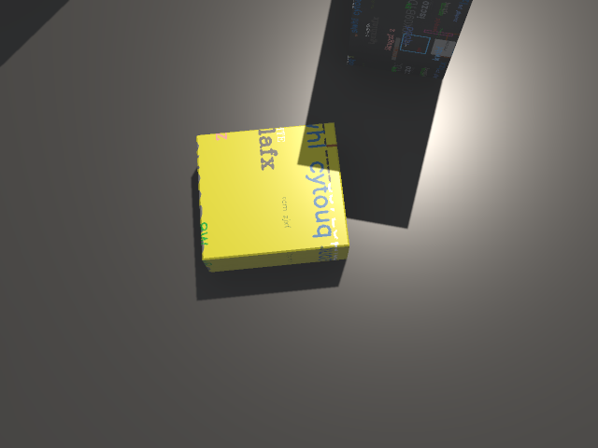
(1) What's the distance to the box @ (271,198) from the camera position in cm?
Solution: 33.8
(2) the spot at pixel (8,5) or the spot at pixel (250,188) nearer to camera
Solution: spot at pixel (250,188)
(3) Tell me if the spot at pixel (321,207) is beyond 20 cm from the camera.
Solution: yep
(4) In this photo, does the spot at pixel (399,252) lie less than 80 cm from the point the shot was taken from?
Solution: yep
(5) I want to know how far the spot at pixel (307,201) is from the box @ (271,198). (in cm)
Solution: 1.9
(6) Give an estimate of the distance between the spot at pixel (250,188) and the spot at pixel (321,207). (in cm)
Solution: 3.9
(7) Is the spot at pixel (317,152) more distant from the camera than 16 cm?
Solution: yep
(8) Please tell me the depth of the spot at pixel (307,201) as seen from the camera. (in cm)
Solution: 33.7
